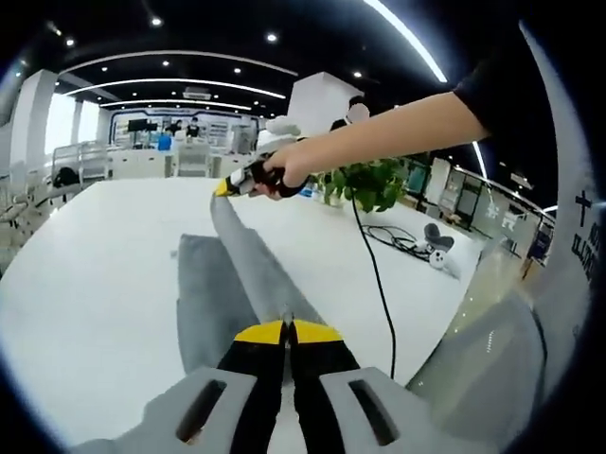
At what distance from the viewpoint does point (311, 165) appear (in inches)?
10.27

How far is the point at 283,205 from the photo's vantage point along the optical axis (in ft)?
2.657

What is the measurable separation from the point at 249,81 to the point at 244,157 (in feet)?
9.719

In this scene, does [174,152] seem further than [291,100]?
No

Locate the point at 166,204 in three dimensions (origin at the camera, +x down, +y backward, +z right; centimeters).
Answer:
(-8.5, -58.1, -44.5)

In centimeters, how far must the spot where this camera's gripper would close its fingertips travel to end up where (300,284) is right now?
24.6

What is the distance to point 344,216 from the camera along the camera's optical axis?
855mm

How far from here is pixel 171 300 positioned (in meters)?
0.248

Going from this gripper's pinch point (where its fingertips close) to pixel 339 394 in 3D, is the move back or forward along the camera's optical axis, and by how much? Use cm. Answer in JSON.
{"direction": "back", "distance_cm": 7.9}

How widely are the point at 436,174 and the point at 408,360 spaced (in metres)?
6.682

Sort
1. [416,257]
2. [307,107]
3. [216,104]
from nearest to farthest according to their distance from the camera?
[416,257]
[307,107]
[216,104]

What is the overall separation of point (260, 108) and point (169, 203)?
247.17 inches

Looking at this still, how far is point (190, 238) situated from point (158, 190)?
48.7 cm

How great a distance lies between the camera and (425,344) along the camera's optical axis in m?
0.250

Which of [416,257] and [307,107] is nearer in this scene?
[416,257]

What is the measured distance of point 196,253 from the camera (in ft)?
1.218

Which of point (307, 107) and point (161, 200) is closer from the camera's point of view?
point (161, 200)

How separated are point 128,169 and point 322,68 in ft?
12.099

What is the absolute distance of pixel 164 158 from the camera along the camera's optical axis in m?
2.095

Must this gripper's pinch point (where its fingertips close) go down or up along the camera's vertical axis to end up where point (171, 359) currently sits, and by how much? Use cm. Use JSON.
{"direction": "down", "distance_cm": 10.1}

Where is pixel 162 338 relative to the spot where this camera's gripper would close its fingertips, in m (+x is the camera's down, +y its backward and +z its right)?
(0.087, -0.060, -0.167)

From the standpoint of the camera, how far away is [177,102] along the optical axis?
14.490 feet

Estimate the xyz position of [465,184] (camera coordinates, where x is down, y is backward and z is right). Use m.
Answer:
(-1.373, -4.418, 5.215)

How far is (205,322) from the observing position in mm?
232

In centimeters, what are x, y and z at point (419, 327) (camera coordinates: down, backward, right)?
(18.4, -28.9, 23.1)

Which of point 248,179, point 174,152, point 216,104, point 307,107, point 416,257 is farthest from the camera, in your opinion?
point 216,104

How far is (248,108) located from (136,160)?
15.373 ft
